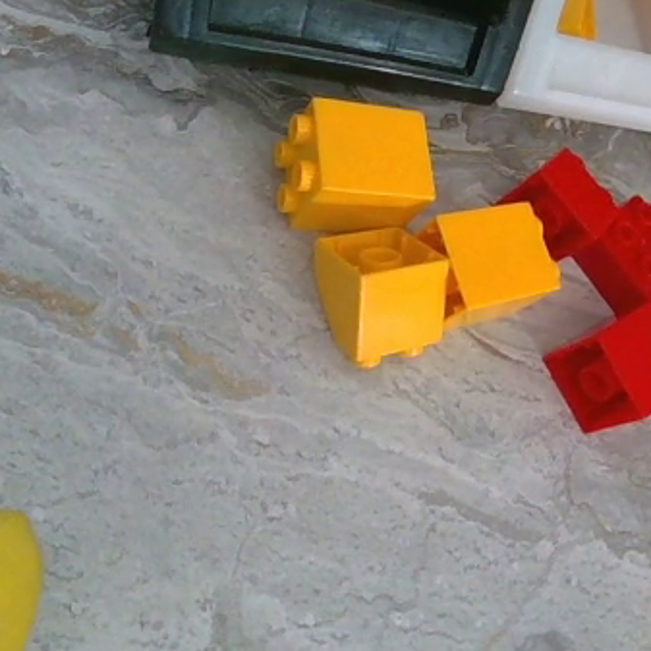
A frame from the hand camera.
If the yellow-orange lego @ (354, 161) is pushed straight away from the red lego @ (574, 209), which way does the yellow-orange lego @ (354, 161) slide in the image, left or right? -> left
Sweeping your eyes across this photo in one direction, from which side, right or left, should you start so that the yellow-orange lego @ (354, 161) is seen before the red lego @ (574, 209)? -> left
